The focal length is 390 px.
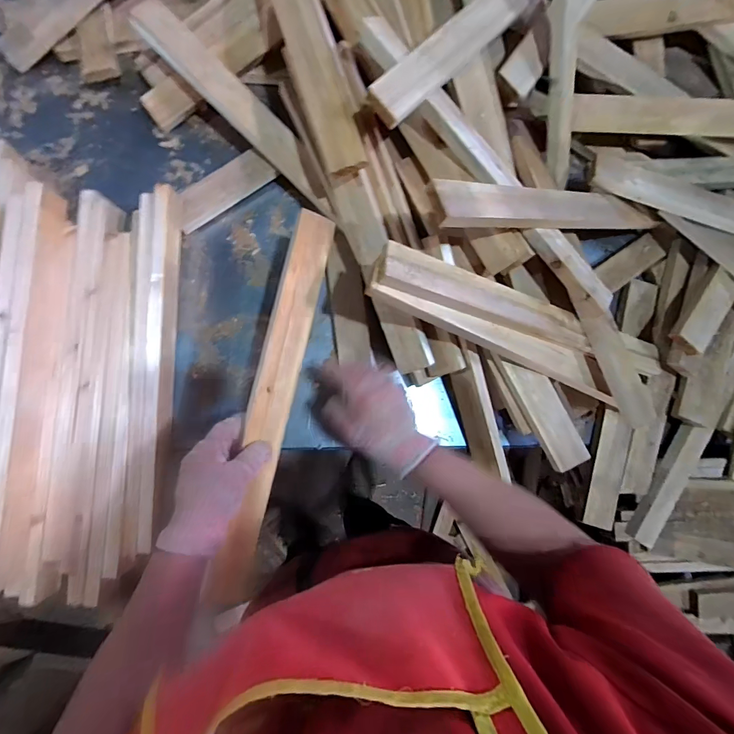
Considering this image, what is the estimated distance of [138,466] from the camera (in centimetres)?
52.0

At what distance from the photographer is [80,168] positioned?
0.598 meters

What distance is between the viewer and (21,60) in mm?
589

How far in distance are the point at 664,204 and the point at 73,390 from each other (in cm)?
93.8

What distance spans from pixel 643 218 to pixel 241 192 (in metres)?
0.651

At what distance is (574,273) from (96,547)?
73.5 cm

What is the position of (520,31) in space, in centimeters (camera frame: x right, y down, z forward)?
(23.1, -50.4, 57.8)

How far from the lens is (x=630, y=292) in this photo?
682 millimetres

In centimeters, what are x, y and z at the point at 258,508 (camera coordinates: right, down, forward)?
(-13.5, 17.5, 47.7)

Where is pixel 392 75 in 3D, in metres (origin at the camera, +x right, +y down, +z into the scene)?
(0.031, -0.361, 0.475)

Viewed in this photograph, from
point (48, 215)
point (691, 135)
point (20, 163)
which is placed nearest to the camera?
point (48, 215)

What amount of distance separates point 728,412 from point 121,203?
3.457 ft

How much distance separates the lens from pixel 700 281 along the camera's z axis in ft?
2.110

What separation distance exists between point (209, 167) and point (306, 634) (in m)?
0.659

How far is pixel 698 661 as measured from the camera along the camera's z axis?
0.227m

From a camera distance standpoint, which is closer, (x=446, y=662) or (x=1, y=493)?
(x=446, y=662)

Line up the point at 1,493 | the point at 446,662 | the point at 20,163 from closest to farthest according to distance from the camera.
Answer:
1. the point at 446,662
2. the point at 1,493
3. the point at 20,163

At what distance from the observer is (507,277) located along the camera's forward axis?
582 mm

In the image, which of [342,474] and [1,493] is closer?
[1,493]

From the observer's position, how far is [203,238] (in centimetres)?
61.0

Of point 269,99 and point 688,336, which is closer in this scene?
point 688,336

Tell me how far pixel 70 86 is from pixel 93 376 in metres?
0.488

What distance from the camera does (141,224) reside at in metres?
0.527
